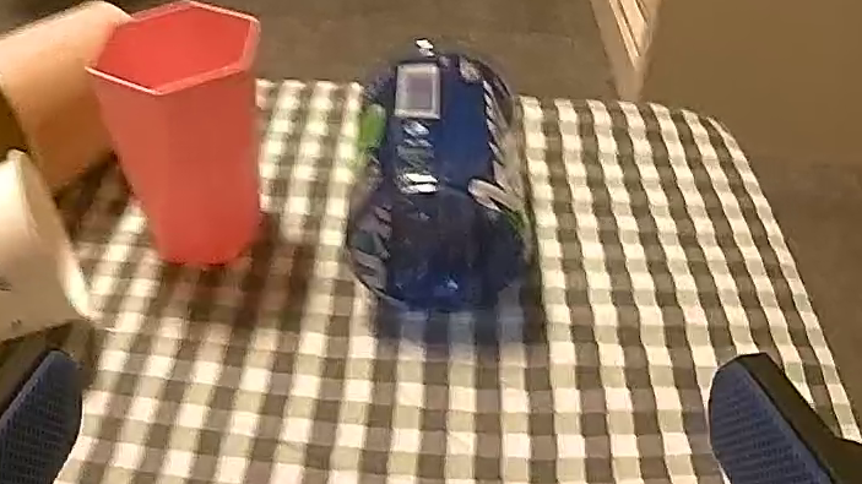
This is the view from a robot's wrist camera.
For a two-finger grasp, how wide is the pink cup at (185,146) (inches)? 2.2 in
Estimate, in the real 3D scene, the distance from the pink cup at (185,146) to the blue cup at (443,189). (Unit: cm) 9.4 cm
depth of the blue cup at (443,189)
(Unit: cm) 25.4 cm
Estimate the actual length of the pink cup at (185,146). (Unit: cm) 10.8 cm
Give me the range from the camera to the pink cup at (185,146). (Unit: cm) 26.8 cm
